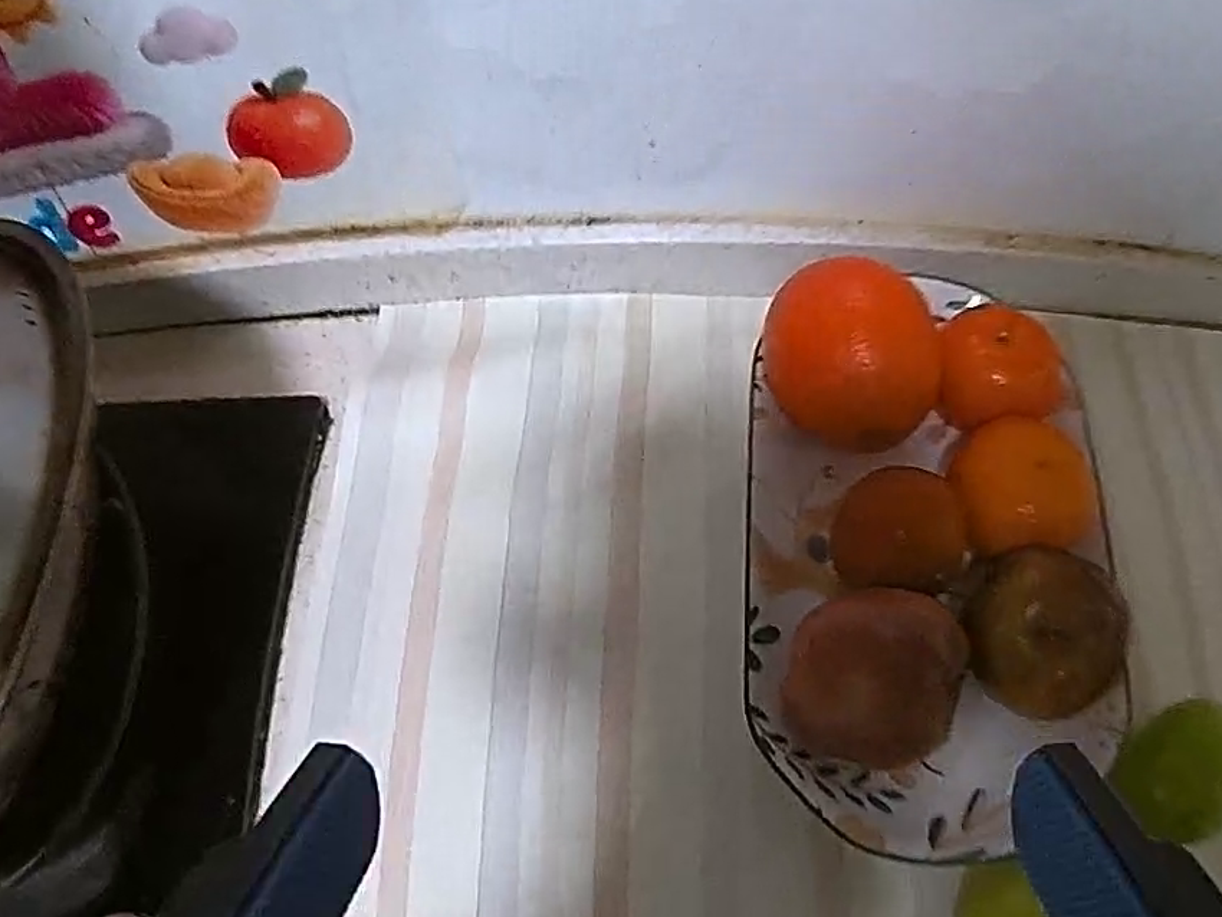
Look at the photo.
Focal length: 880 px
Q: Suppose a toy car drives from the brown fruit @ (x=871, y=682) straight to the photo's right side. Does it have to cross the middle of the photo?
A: no
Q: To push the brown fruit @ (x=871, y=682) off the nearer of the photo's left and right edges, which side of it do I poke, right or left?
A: left
